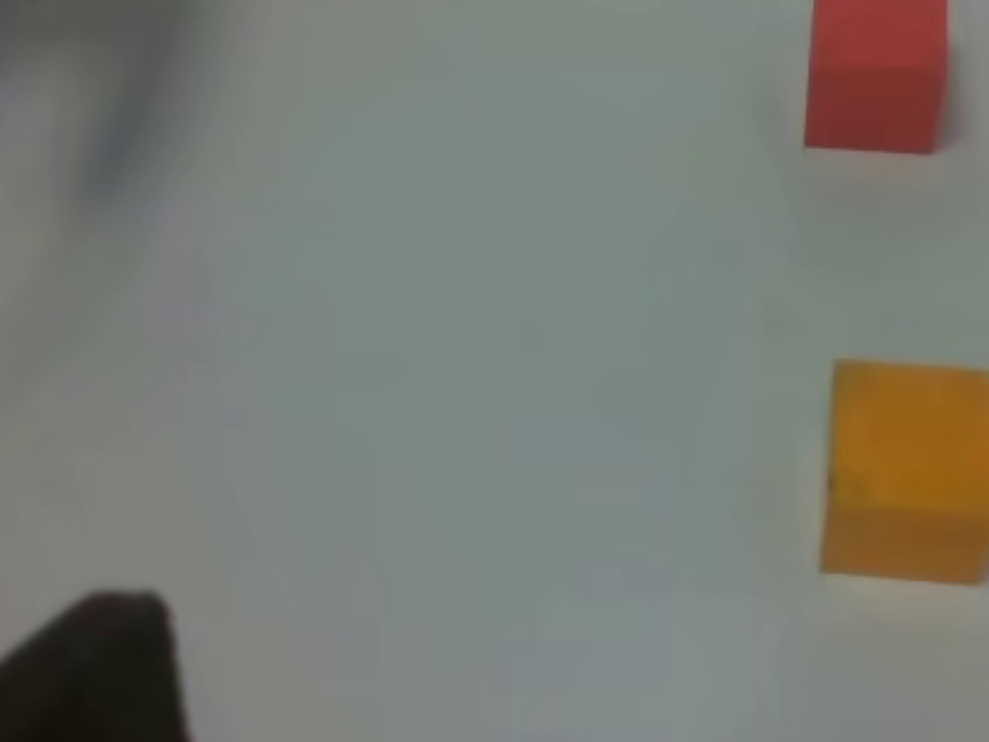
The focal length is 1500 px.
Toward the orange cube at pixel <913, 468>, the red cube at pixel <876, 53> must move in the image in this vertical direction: down.
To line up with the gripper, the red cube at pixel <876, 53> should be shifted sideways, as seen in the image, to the left.
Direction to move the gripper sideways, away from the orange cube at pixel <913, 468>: left.
